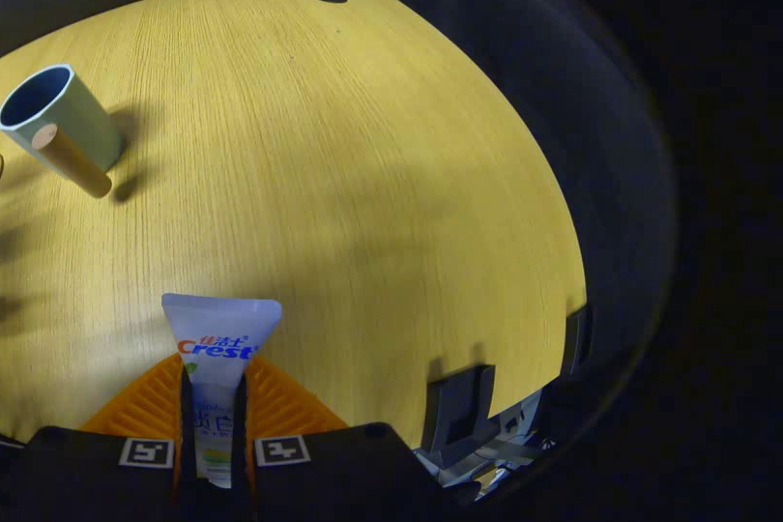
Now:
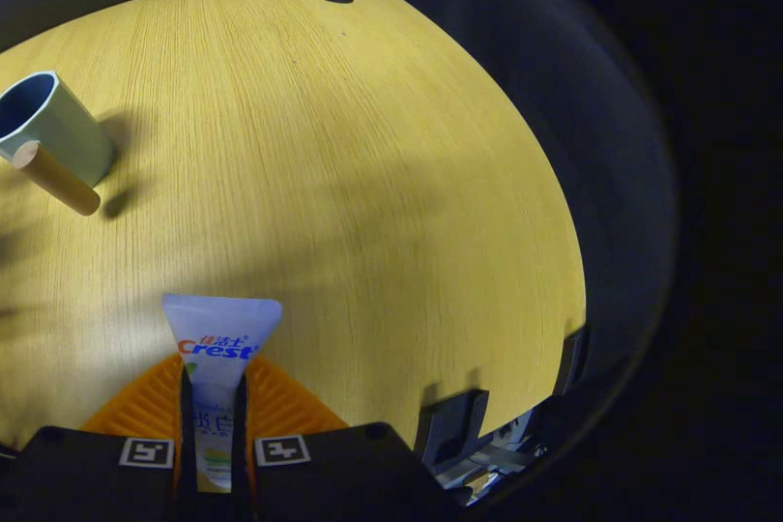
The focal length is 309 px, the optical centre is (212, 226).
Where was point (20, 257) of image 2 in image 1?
[30, 248]
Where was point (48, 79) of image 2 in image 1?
[63, 71]
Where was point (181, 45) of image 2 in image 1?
[184, 44]
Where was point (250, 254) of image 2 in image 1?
[255, 231]
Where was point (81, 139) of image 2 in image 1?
[95, 126]
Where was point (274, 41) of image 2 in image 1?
[272, 38]
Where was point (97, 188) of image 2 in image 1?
[108, 173]
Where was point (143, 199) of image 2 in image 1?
[152, 183]
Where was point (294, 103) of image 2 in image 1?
[292, 95]
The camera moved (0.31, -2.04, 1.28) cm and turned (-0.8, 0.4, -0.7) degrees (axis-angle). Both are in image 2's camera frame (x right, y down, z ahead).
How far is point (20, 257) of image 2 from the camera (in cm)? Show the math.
In image 1: (30, 248)
Lens distortion: too large to triangulate
Estimated depth ≈ 24.8 cm
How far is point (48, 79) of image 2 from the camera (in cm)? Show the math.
In image 1: (63, 71)
Lens distortion: too large to triangulate
Estimated depth ≈ 19.2 cm
